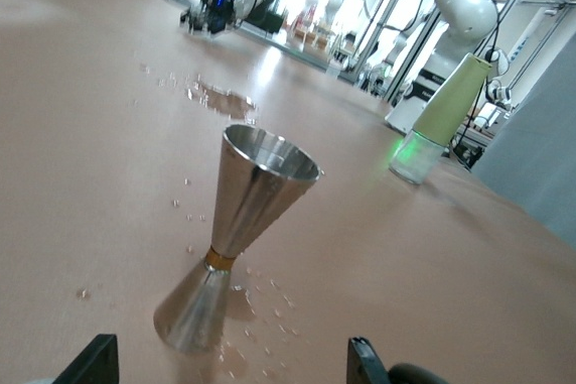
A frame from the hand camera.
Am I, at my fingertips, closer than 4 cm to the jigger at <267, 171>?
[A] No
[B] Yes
[A]
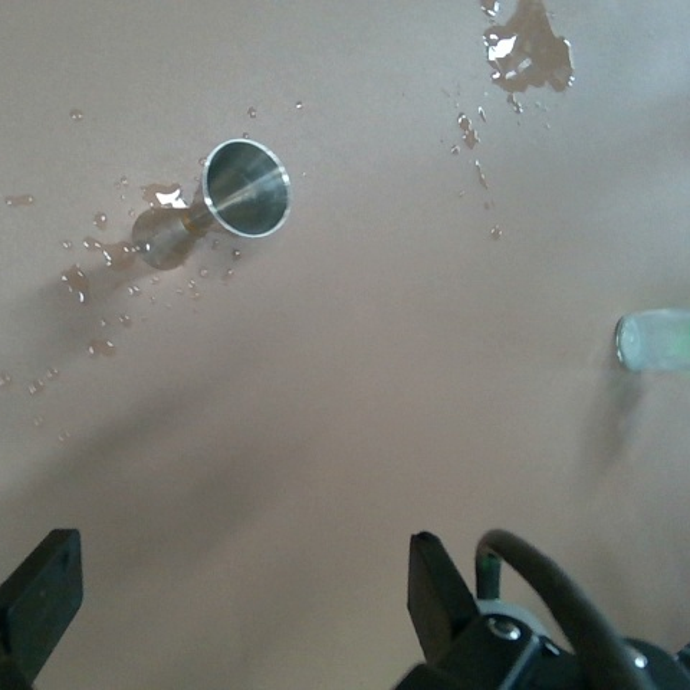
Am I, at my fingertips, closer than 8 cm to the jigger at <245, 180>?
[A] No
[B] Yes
[A]
